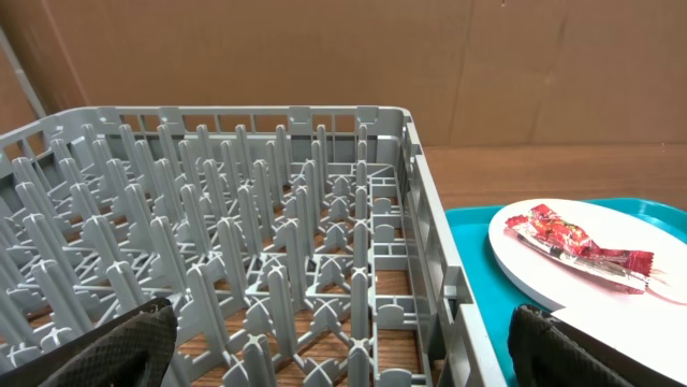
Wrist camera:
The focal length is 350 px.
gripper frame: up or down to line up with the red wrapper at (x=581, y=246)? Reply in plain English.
In the gripper's frame, the vertical direction toward the red wrapper at (x=581, y=246) is down.
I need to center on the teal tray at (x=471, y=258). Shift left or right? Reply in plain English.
Relative to the end effector, the teal tray at (x=471, y=258) falls on the right.
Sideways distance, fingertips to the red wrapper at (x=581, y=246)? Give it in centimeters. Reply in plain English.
The lateral offset of the red wrapper at (x=581, y=246) from the gripper fingertips is 23.1 centimeters to the right.
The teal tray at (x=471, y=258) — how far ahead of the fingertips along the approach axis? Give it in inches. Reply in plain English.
Depth-wise, along the approach, the teal tray at (x=471, y=258) lies in front of the fingers by 8.7 inches.
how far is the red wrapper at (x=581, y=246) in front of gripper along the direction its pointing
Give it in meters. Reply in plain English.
Only counting the approach direction, the red wrapper at (x=581, y=246) is forward of the fingertip plane by 0.210 meters.
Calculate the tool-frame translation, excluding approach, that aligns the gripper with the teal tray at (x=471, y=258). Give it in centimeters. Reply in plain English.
The alignment correction needed for the teal tray at (x=471, y=258) in the gripper's own frame is 13.1 centimeters to the right and 14.4 centimeters down.
